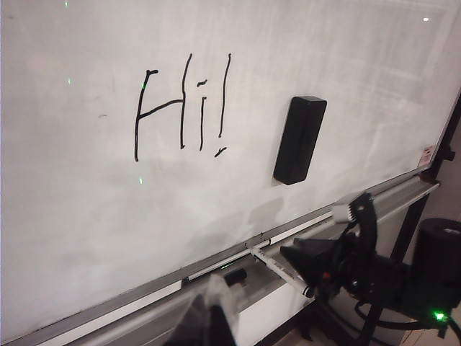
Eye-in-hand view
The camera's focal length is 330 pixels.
- Tell the distance of the fingers tips to the whiteboard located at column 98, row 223.
a. 2.7 cm b. 5.6 cm c. 24.7 cm d. 11.8 cm
- c. 24.7 cm
- Is the marker located at column 271, row 263 on the gripper's right or left side?
a. left b. right
- b. right
- Along the approach axis, how far is the black eraser located at column 306, row 109 ahead of the jaws?
a. 19.6 cm b. 64.0 cm c. 35.4 cm d. 115.6 cm
- c. 35.4 cm
